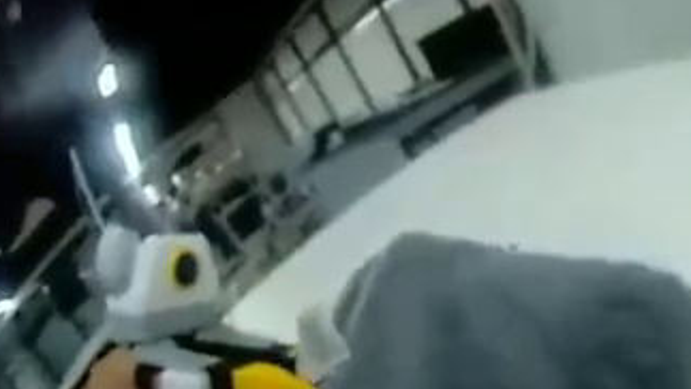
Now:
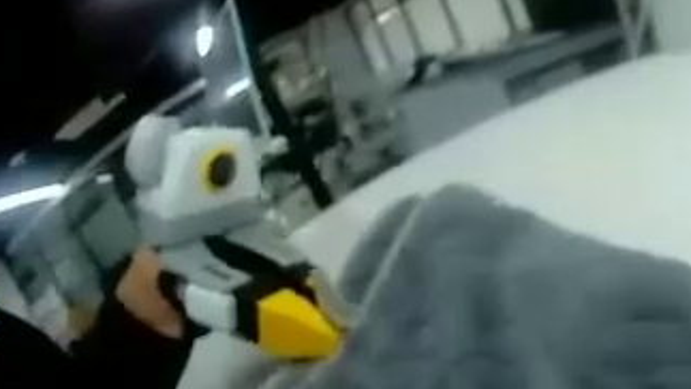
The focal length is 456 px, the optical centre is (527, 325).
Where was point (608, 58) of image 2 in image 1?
[501, 96]
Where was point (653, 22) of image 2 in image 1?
[543, 50]
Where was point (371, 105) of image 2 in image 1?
[288, 180]
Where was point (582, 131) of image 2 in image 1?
[413, 218]
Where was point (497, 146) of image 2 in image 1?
[340, 247]
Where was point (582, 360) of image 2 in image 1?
moved
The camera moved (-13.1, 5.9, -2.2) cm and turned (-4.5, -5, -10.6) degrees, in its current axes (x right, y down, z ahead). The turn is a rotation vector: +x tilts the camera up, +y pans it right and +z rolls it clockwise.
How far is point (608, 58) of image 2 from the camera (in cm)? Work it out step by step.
In image 1: (501, 96)
Lens distortion: too large to triangulate
Depth by eye ≈ 225.1 cm
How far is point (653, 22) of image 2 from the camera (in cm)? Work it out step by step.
In image 1: (543, 50)
Lens distortion: too large to triangulate
Depth by eye ≈ 217.7 cm
